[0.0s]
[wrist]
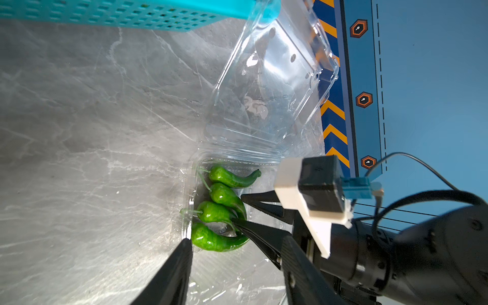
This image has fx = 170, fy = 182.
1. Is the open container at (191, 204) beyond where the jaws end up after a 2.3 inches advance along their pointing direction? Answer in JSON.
{"answer": true}
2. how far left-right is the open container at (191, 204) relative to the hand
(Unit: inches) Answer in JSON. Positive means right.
{"right_in": -2.3}
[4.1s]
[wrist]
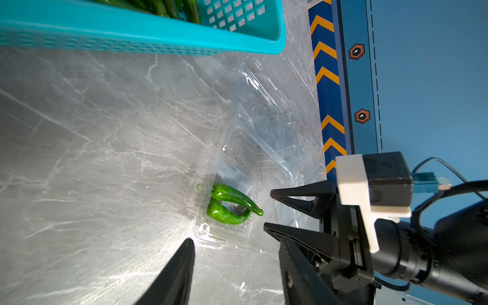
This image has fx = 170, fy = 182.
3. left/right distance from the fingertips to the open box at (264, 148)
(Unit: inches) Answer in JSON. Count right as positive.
{"right_in": 2.0}
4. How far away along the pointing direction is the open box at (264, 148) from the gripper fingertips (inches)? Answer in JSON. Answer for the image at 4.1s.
{"answer_in": 9.6}
